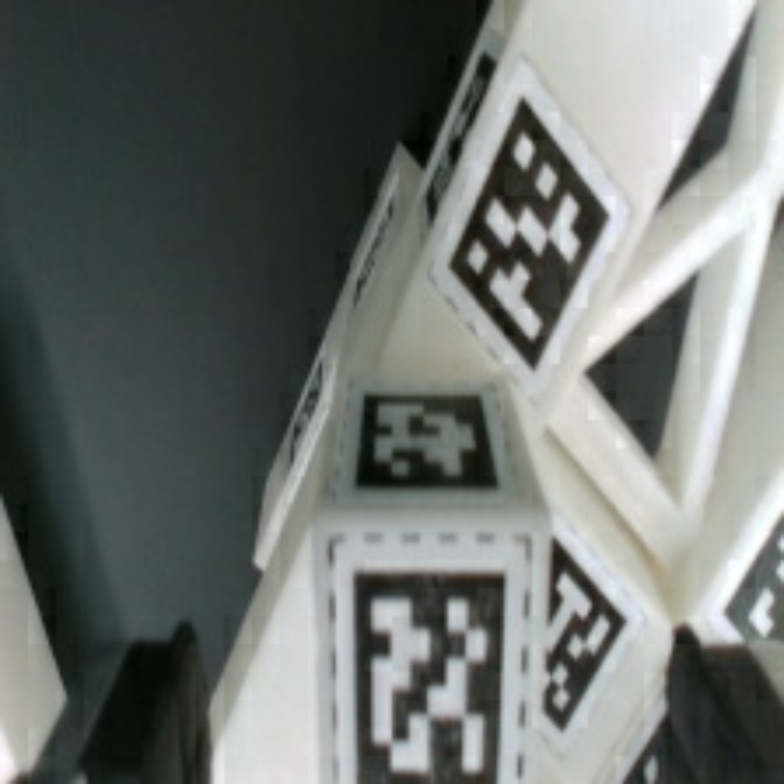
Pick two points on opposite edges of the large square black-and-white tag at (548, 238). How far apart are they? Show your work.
Actual size ~ 2.6 cm
Edges: (461, 198), (604, 264)
Size in the image = sqrt((604 - 461)**2 + (264 - 198)**2) = 157 px
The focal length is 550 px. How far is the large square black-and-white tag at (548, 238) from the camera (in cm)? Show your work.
Distance = focal length * actual size / size in the image = 550 * 2.6 / 157 = 9.1 cm
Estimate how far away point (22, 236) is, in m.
0.195
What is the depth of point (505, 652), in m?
0.078
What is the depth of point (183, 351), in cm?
20.5
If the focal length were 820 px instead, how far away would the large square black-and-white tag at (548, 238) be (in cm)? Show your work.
Distance = focal length * actual size / size in the image = 820 * 2.6 / 157 = 13.6 cm
